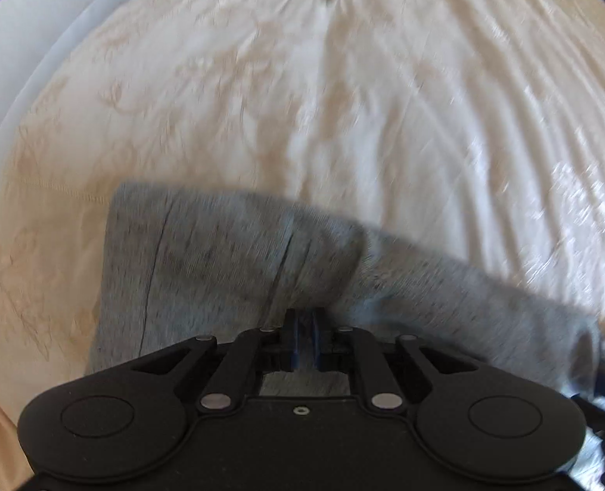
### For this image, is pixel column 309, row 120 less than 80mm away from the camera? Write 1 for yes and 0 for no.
0

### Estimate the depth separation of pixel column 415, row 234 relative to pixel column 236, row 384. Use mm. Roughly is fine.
About 109mm

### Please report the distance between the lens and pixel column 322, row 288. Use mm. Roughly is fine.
About 147mm

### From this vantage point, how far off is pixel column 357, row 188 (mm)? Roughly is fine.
About 180mm

